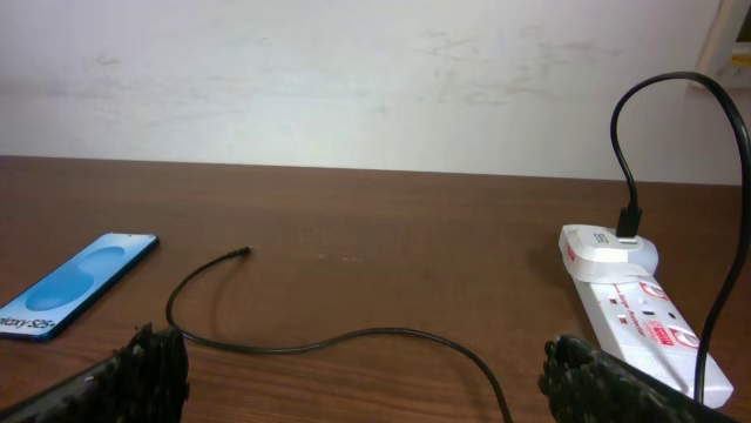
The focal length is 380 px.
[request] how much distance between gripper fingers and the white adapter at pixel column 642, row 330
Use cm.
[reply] About 28.6 cm
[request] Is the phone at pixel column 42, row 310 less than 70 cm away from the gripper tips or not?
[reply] Yes
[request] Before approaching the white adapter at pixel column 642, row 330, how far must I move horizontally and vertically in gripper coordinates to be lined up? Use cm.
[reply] Right 20.4 cm, then down 13.1 cm
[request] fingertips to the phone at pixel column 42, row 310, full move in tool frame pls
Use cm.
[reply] Left 30.4 cm, then down 15.7 cm, then forward 20.3 cm
